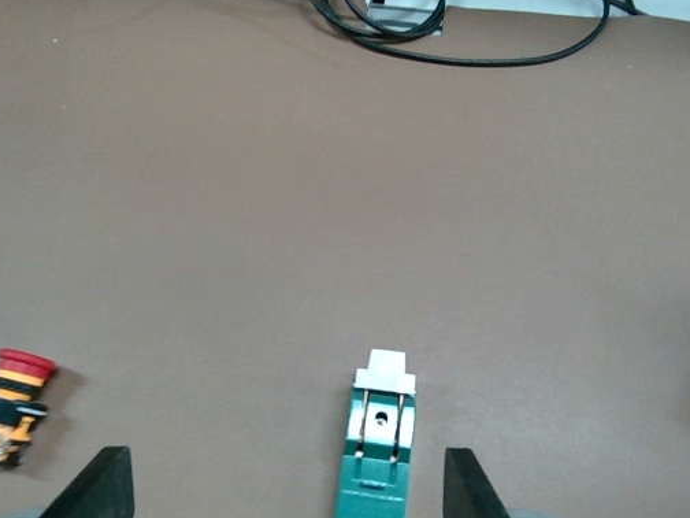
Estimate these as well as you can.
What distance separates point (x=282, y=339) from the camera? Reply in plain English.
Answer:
396 millimeters, roughly.
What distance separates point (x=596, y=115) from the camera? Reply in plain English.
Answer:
489 millimeters, roughly.
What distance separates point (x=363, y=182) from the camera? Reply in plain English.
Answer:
458 millimeters, roughly.
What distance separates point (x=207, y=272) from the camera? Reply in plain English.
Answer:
421 millimeters, roughly.
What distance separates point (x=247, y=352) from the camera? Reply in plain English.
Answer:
391 millimeters, roughly.
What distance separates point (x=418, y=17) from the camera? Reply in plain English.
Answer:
543 millimeters, roughly.
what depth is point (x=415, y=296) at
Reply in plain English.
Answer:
That's 411 millimeters.
